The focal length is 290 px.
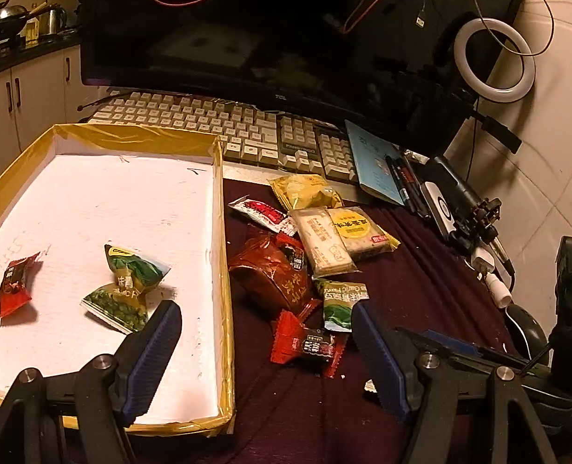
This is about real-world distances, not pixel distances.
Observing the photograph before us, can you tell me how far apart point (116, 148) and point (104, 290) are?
222mm

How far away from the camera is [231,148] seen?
1.172ft

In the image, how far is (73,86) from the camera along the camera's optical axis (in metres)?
1.026

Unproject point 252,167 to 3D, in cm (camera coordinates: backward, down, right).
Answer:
(-36.9, -8.5, -4.4)

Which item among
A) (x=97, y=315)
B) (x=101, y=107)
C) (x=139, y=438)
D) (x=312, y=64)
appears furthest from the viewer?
(x=312, y=64)

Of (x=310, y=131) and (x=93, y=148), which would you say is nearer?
(x=93, y=148)

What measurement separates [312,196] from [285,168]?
86 mm

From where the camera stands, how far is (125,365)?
0.068m

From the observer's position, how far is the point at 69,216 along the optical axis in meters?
0.217

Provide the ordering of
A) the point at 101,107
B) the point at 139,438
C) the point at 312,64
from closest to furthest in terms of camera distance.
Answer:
the point at 139,438
the point at 101,107
the point at 312,64

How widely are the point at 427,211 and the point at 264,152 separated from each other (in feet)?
0.821

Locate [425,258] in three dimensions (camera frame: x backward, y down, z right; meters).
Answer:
(-0.333, 0.034, 0.178)

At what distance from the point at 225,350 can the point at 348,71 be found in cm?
44.0

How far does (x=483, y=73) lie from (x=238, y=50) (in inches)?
17.48

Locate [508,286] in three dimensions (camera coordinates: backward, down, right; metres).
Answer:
(-0.334, 0.084, 0.342)

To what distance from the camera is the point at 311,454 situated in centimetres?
14.2

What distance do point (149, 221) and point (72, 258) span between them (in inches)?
3.26

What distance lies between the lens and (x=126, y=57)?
348 mm

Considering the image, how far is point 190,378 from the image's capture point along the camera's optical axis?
0.158 metres

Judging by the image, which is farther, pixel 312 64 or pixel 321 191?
pixel 312 64

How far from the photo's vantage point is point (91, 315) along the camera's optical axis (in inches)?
6.41

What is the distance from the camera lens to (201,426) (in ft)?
0.349

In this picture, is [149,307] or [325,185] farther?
[325,185]
